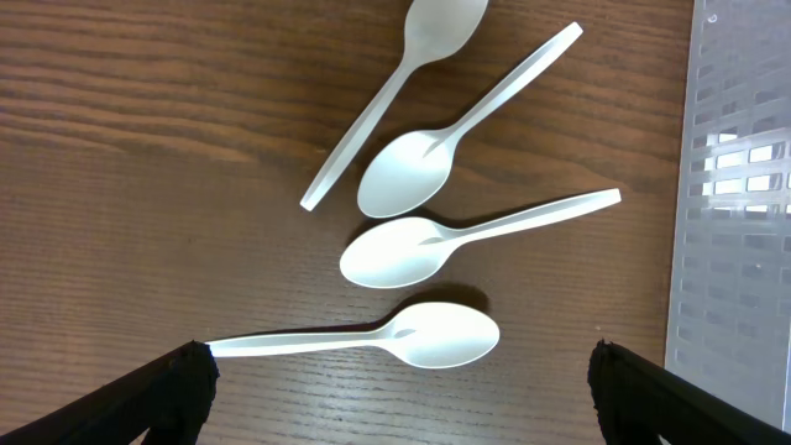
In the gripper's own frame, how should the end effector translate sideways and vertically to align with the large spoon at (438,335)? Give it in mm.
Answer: In the tool frame, pointing the fingers straight at the large spoon at (438,335) calls for a shift of 22 mm right and 83 mm down.
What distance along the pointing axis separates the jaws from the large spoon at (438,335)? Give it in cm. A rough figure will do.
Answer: The along-axis distance from the fingertips to the large spoon at (438,335) works out to 10 cm.
